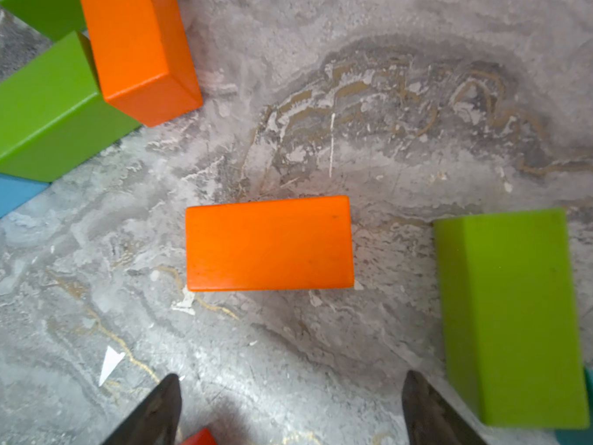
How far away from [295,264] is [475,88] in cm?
10.2

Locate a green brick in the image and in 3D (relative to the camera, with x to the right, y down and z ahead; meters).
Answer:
(509, 319), at (0.065, 0.028, 0.090)

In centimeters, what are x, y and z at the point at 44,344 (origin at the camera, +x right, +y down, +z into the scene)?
(-12.7, 5.8, 14.7)

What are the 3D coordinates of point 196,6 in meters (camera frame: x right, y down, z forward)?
(-0.048, -0.098, 0.142)

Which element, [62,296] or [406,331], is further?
[62,296]

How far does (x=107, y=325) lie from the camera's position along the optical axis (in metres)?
0.142

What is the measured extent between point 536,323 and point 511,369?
0.015 meters

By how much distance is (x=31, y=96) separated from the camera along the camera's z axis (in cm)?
11.9

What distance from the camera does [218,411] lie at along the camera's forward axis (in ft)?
0.434

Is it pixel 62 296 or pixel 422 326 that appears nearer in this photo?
pixel 422 326

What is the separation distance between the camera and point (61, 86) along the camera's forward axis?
4.62 inches

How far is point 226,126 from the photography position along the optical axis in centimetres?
13.8

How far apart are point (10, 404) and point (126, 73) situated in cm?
16.6

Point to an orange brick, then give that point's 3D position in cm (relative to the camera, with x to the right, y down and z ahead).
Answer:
[268, 242], at (-1.0, 0.7, 10.2)

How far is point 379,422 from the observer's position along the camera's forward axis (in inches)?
4.79

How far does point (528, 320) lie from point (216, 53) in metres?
0.157

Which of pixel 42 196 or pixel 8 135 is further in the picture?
pixel 42 196

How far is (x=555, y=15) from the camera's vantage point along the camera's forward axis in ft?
0.389

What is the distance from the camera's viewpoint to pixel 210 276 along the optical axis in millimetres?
105
